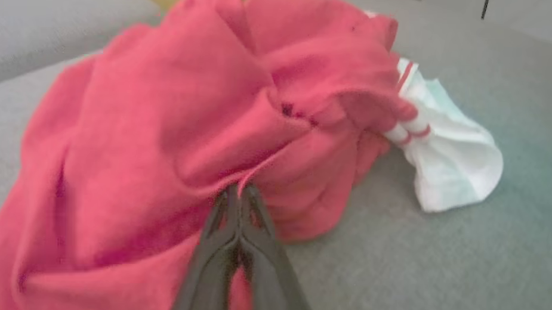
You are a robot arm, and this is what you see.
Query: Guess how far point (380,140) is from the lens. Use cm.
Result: 17.0 cm
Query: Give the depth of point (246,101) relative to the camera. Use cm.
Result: 11.0 cm
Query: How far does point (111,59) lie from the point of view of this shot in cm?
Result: 10.4 cm
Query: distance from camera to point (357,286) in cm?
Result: 13.5 cm
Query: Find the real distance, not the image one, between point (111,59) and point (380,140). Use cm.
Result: 13.9 cm
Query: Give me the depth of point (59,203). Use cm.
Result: 9.3 cm
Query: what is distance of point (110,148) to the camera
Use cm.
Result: 9.0 cm
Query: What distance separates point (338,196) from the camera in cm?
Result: 14.8 cm
